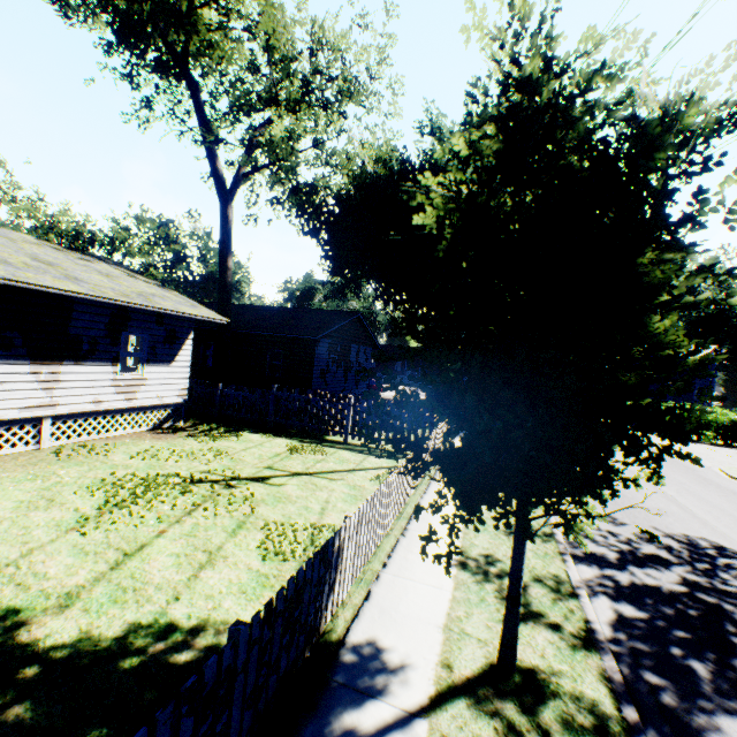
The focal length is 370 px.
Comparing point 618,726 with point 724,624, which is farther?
point 724,624

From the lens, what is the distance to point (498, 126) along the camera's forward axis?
4.17 metres

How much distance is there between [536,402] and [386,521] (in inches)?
201

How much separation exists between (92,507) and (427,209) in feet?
27.9

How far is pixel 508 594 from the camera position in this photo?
438 cm

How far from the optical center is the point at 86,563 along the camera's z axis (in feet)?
18.6

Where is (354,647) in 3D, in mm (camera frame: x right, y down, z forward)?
(-175, 3386, 4469)

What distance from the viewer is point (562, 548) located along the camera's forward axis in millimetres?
7648

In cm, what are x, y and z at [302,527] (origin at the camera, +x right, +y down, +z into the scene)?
(-136, 327, 756)

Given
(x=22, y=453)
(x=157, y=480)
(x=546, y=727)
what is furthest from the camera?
(x=22, y=453)

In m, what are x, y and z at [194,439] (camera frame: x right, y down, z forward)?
(-6.34, 2.57, 13.39)

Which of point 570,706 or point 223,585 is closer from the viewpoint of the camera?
point 570,706

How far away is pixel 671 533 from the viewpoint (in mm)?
9328

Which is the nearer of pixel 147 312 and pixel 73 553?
pixel 73 553

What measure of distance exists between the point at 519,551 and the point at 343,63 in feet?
93.4

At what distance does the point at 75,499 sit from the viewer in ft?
25.5

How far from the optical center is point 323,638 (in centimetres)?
459

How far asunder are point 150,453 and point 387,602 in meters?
9.20

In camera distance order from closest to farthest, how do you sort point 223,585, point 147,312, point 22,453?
1. point 223,585
2. point 22,453
3. point 147,312

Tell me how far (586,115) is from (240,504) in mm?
8726

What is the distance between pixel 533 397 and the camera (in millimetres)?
3375

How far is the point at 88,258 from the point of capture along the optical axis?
1488 cm

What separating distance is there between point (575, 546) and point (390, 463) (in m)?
6.20
